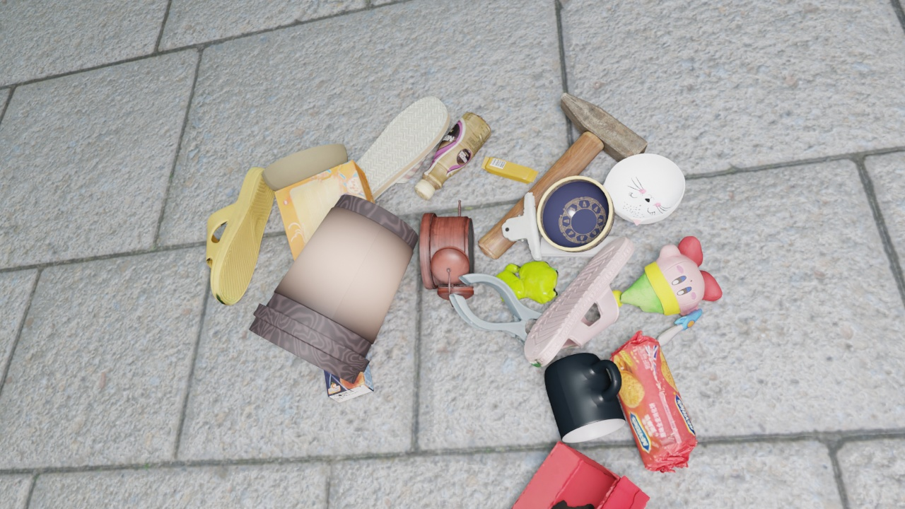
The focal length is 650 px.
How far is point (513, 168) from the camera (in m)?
1.075
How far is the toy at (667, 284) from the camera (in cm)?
90.3
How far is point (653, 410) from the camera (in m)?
0.789
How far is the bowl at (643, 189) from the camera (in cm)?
98.1
